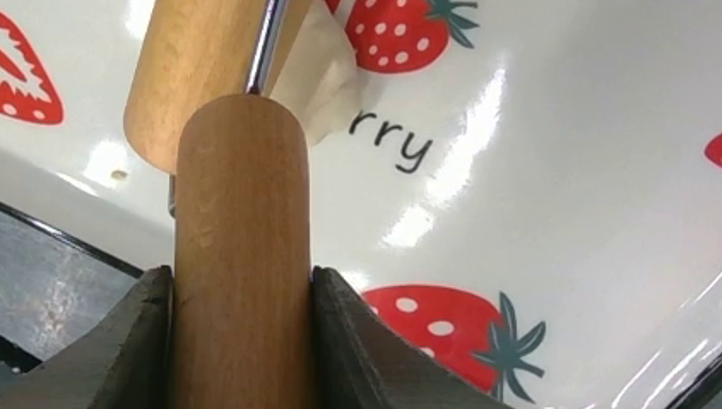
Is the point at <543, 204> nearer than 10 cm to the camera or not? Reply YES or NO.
NO.
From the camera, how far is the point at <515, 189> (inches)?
10.4 in.
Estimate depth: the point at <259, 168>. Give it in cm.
14.2 cm.
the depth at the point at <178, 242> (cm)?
13.6 cm.
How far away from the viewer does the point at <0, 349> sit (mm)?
380 mm.
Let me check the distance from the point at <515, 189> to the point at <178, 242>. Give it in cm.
15.5 cm.
